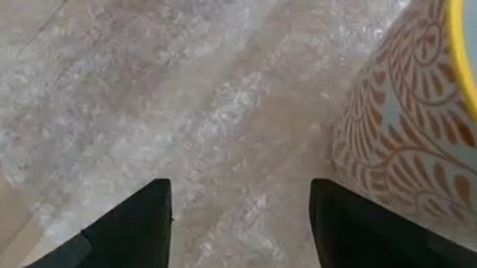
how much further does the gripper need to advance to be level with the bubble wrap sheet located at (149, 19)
0.102 meters

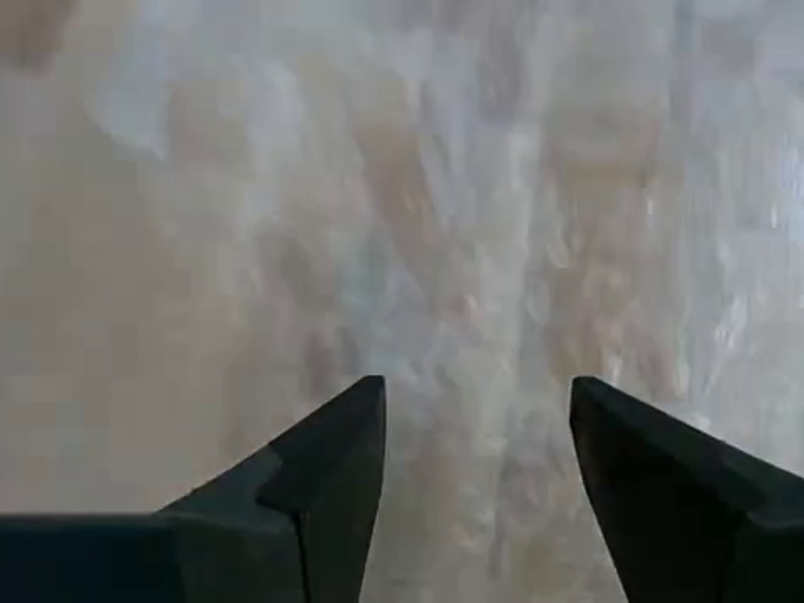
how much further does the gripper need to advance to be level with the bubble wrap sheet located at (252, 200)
0.069 meters

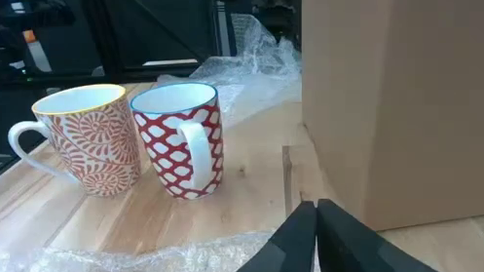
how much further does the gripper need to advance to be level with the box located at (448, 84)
0.107 meters

